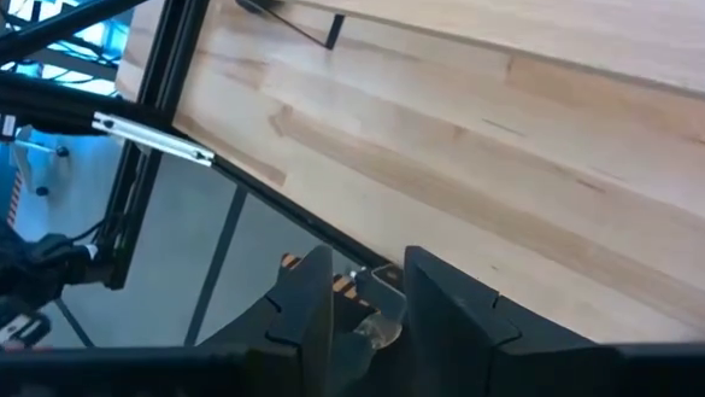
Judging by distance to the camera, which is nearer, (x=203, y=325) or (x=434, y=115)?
(x=434, y=115)

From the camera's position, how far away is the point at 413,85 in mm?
371

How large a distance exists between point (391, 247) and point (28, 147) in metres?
3.368

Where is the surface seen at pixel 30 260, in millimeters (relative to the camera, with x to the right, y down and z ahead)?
(-440, 84, 515)

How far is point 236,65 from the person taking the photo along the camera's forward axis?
1.627ft

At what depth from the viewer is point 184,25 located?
530 millimetres

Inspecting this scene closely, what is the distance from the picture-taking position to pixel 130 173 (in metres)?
0.582

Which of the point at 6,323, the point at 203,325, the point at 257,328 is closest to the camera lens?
the point at 257,328

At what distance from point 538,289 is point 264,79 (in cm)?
36.8

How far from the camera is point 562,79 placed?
0.307 meters

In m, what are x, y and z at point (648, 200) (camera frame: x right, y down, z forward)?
(0.207, 0.002, 0.278)

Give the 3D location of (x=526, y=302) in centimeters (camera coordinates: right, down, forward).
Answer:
(13.8, 8.2, 31.7)

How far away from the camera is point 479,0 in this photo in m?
0.199

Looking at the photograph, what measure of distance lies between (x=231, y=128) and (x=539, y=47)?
0.397 meters

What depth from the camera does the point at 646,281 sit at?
0.278 m

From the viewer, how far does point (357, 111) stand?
1.320ft

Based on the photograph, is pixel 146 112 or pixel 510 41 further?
pixel 146 112

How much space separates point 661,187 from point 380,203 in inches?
8.52

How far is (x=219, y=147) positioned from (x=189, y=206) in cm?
143.2

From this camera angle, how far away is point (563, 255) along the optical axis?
30.4cm

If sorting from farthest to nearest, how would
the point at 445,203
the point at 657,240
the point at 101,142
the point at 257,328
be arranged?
the point at 101,142
the point at 445,203
the point at 657,240
the point at 257,328

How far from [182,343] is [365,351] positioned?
5.819 feet

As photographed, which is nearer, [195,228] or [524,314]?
[524,314]
